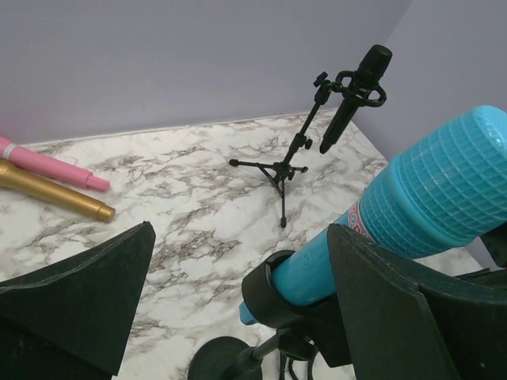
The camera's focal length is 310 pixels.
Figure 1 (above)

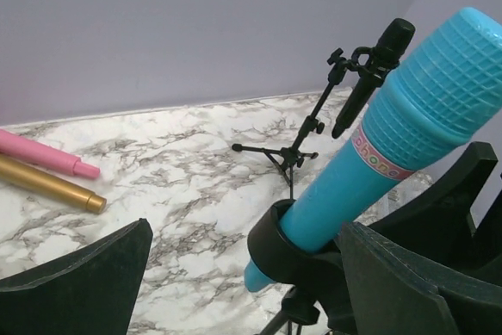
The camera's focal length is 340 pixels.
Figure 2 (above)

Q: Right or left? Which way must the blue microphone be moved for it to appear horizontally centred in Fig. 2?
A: Left.
